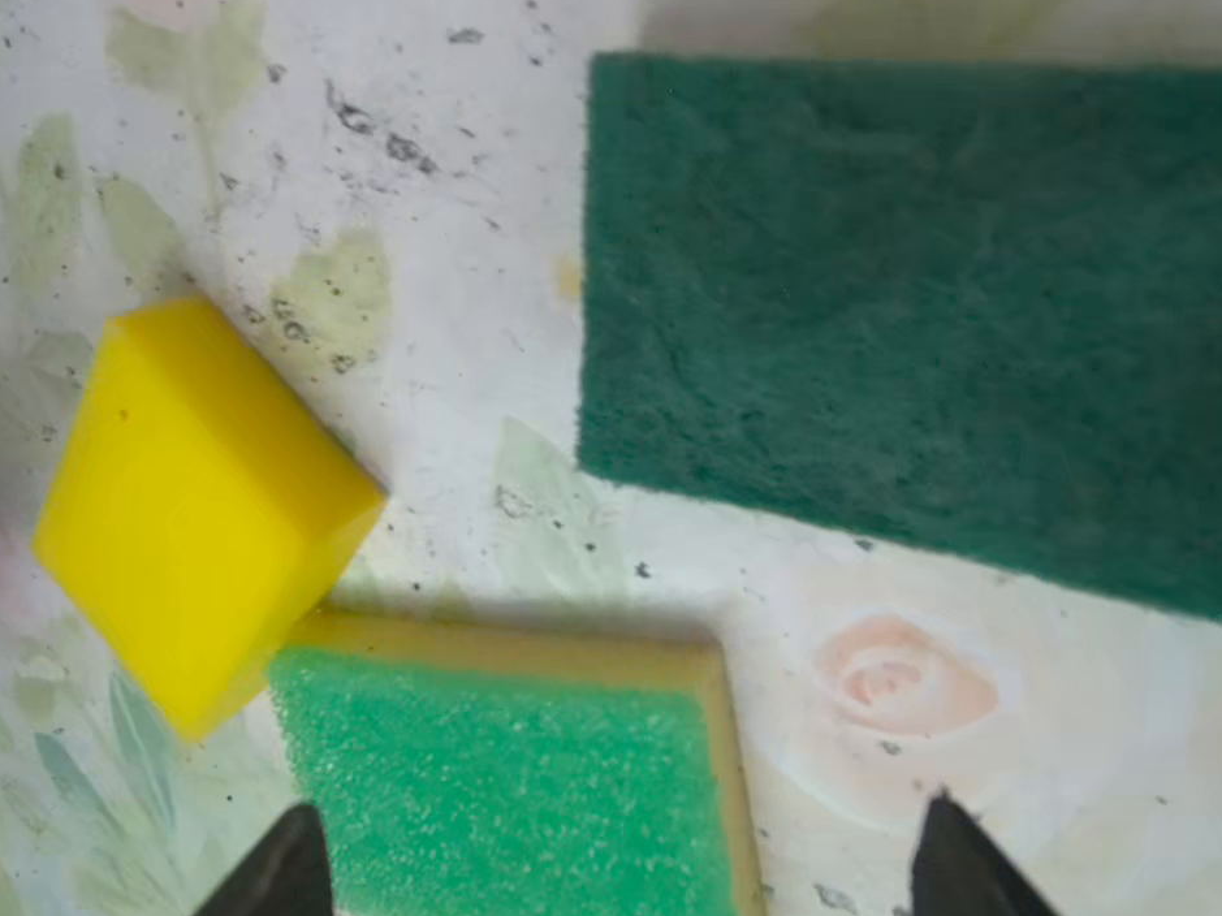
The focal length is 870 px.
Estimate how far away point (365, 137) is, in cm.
19.0
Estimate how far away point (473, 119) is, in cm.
17.7
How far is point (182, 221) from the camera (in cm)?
22.0
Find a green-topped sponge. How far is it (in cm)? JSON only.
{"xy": [518, 769], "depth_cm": 18.8}
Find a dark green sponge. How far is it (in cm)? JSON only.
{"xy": [1030, 319], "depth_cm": 12.6}
